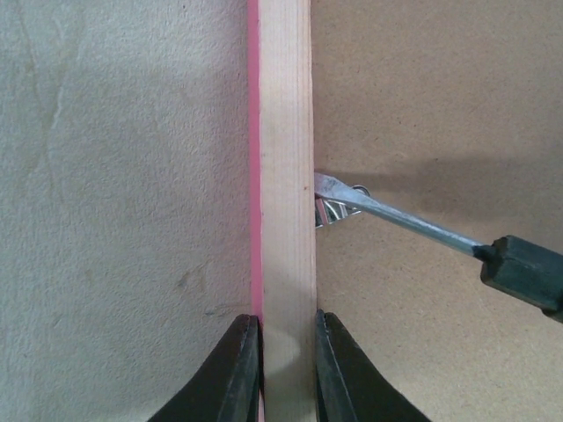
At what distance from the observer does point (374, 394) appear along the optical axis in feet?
0.177

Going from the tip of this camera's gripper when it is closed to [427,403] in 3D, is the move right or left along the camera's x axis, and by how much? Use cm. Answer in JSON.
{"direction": "right", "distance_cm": 4.3}

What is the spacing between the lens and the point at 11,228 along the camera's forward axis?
0.291ft

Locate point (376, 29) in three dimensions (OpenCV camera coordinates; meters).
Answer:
(0.027, -0.054, 0.100)

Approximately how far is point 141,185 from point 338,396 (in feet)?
0.240

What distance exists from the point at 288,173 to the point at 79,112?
0.195ft

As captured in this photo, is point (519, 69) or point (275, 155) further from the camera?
point (519, 69)

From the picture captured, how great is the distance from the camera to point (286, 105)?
0.278 ft

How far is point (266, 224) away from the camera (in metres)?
0.084

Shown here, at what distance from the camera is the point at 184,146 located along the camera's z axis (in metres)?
0.098

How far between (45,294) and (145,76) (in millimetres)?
65

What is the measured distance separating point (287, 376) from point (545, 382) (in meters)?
0.093

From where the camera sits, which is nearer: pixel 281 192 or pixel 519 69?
pixel 281 192

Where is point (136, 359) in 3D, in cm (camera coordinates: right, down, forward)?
(-4.1, 4.1, 9.6)

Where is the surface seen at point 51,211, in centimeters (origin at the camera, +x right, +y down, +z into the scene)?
(-6.2, 0.0, 9.1)

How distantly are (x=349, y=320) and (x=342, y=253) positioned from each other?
0.020m

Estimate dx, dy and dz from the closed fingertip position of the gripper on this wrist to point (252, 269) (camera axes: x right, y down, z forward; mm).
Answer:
(-10, -17, 5)

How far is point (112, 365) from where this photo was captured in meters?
0.094

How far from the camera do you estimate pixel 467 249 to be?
0.078 meters

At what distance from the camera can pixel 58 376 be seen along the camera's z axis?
0.091m

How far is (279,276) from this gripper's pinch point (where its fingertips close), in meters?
0.021

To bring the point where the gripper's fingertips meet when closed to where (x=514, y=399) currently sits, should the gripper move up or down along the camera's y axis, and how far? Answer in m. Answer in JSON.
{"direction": "down", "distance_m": 0.027}

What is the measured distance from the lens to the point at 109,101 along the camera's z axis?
0.094 m

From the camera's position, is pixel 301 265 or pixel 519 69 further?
pixel 519 69

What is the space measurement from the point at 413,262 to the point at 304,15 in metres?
0.076
